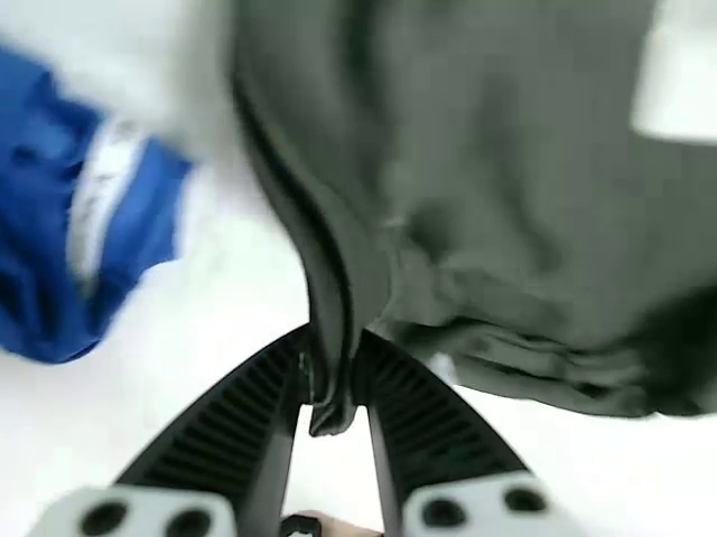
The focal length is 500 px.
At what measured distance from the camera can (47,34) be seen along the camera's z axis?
0.456ft

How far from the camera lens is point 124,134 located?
0.464ft

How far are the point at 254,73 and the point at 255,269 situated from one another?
0.225ft

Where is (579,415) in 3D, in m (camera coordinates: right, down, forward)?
(0.098, 0.066, 0.227)

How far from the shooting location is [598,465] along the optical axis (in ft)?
0.805

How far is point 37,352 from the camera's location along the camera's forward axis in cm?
15.9

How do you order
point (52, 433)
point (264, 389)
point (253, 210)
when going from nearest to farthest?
1. point (264, 389)
2. point (253, 210)
3. point (52, 433)

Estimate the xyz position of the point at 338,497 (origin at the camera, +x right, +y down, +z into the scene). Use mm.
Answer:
(-10, 118, 260)

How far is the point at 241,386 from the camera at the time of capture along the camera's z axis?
0.343 feet

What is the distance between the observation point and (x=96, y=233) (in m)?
0.159

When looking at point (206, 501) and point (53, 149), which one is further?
point (53, 149)

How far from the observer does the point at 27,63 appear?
13.3 cm

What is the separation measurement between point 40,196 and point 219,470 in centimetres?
10.9

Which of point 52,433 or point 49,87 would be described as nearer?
point 49,87

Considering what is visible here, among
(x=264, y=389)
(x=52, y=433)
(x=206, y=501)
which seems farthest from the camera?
(x=52, y=433)

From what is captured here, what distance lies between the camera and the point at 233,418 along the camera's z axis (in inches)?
3.76

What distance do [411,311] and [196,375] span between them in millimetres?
95

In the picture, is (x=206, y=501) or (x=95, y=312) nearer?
(x=206, y=501)

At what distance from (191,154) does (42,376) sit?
0.417 ft

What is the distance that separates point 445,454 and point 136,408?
0.181 metres

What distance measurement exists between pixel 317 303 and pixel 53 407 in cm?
16.6

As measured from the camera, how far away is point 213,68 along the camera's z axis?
0.145m

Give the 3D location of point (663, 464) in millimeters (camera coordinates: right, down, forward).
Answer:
(148, 96, 245)
